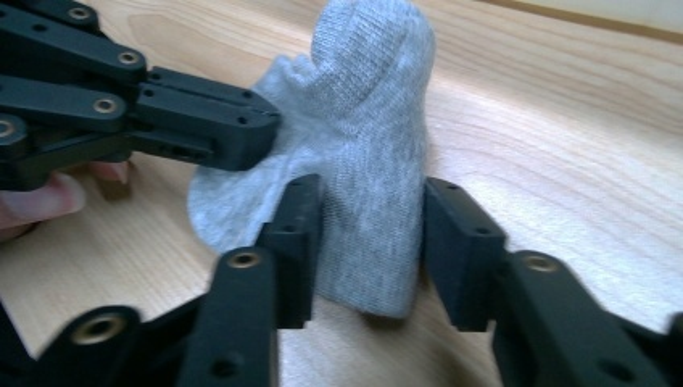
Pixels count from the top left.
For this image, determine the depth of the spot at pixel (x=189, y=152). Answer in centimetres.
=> 10.9 centimetres
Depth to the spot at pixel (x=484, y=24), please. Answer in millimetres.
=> 144 millimetres
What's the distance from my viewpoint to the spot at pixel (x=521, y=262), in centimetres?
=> 6.5 centimetres
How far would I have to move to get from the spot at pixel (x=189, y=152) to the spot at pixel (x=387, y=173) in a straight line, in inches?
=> 2.5 inches
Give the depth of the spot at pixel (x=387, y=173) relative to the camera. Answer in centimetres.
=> 8.9 centimetres
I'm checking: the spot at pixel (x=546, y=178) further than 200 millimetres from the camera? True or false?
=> false
